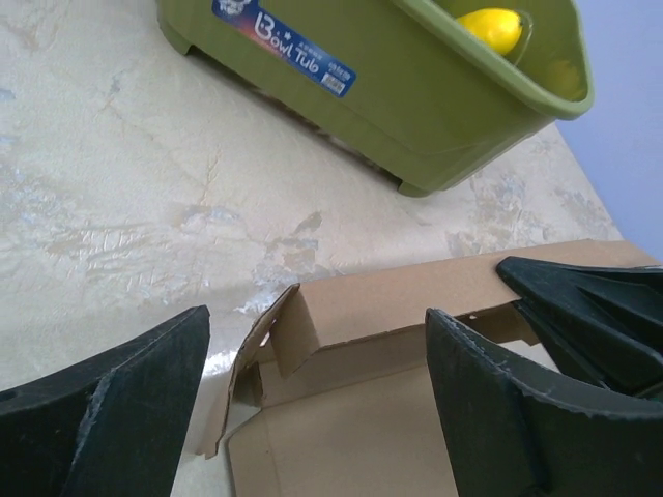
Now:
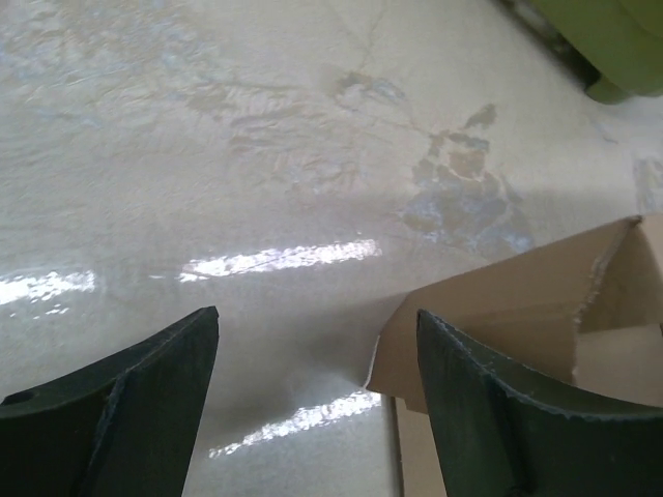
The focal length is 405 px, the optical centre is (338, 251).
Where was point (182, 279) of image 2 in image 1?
hidden
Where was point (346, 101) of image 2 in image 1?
[189, 228]
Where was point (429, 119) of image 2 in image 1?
[263, 231]
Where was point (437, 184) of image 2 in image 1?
[274, 281]
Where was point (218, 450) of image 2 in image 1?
out of view
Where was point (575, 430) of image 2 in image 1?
on the gripper
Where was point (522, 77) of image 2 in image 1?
[342, 187]
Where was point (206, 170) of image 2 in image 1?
[64, 299]
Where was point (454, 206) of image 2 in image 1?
hidden
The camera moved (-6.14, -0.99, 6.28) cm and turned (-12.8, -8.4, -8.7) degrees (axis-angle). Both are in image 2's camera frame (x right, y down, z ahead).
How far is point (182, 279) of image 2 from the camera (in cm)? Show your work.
In image 1: hidden, so can't triangulate
Depth ≈ 18.2 cm
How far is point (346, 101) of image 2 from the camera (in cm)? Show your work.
In image 1: (189, 228)
Lens distortion: small
Corrected for the turn = (189, 228) rotated by (12.8, 8.4, 8.7) degrees = (260, 119)
Disparity in x = 260 − 346 = -86 px
Pixels from centre = 260 − 338 = -78 px
Depth = (focal length × move right − pixels from centre × move ahead) / disparity = (405 × (-6.14) − (-78) × 6.28) / (-86) = (-2486.7 − (-489.84)) / (-86) = -1996.86 / (-86) = 23.2 cm
